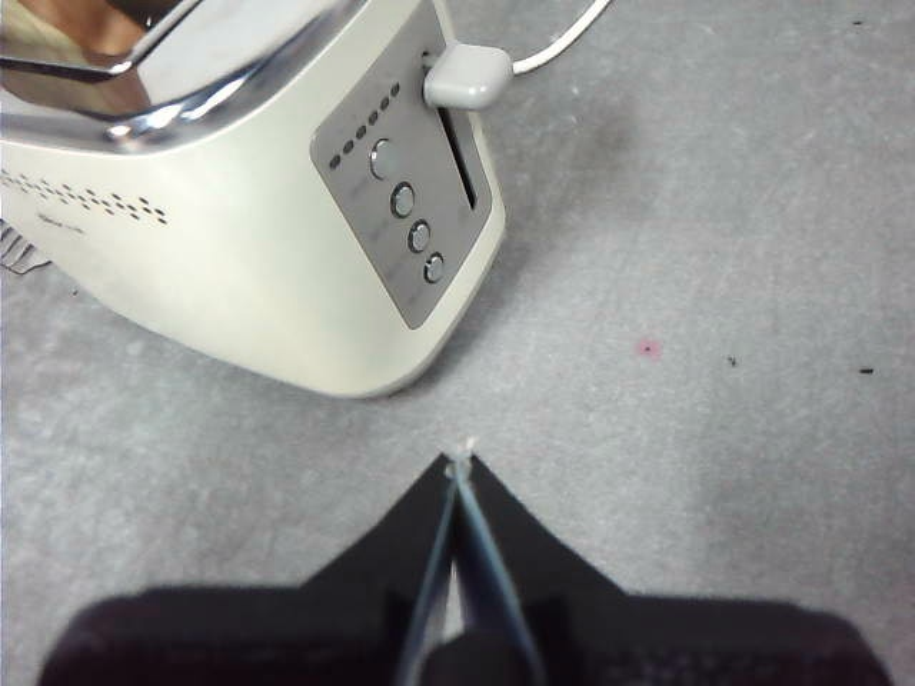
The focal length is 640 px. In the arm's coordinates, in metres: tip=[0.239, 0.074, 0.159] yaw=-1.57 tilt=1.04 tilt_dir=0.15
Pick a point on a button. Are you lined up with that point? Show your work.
Button: pixel (402, 199)
Where the gripper would land if it went straight down: (560, 636)
Error right in the picture ~ -0.037 m
Error up in the picture ~ 0.136 m
Picture right, in the arm's axes = (cos(yaw), sin(yaw)) = (cos(-1.57), sin(-1.57)) = (0.001, -1.000)
Picture up, in the arm's axes = (-sin(yaw), cos(yaw)) = (1.000, 0.001)
Move = error right * picture right + error up * picture up = -0.037 * (0.001, -1.000) + 0.136 * (1.000, 0.001) = (0.136, 0.037) m
Goal = tip + move = (0.239, 0.074) + (0.136, 0.037) = (0.375, 0.111) m
Distance to move = sqrt(0.136**2 + 0.037**2) = 0.141 m
Lined up (within 0.02 m)? 0.141 >= 0.02, so no
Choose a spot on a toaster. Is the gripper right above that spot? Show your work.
Toaster: pixel (239, 170)
Where the gripper would land if it went straight down: (560, 636)
Error right in the picture ~ -0.070 m
Error up in the picture ~ 0.101 m
Picture right, in the arm's axes = (cos(yaw), sin(yaw)) = (cos(-1.57), sin(-1.57)) = (0.001, -1.000)
Picture up, in the arm's axes = (-sin(yaw), cos(yaw)) = (1.000, 0.001)
Move = error right * picture right + error up * picture up = -0.070 * (0.001, -1.000) + 0.101 * (1.000, 0.001) = (0.101, 0.070) m
Goal = tip + move = (0.239, 0.074) + (0.101, 0.070) = (0.340, 0.144) m
Distance to move = sqrt(0.101**2 + 0.070**2) = 0.123 m
Lined up (within 0.02 m)? 0.123 >= 0.02, so no
